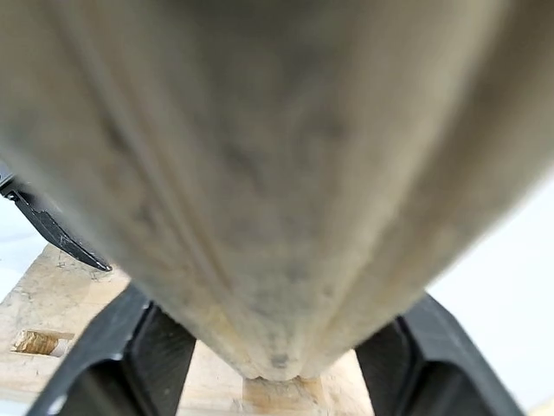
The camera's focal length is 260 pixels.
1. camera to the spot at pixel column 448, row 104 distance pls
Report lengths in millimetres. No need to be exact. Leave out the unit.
42
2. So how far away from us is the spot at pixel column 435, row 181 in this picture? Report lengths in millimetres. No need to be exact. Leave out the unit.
48
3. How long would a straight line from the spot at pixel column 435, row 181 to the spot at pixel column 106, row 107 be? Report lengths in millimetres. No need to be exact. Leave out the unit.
59
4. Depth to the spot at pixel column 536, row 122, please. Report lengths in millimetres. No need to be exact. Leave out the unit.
44
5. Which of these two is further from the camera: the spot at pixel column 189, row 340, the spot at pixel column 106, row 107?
spot at pixel column 189, row 340
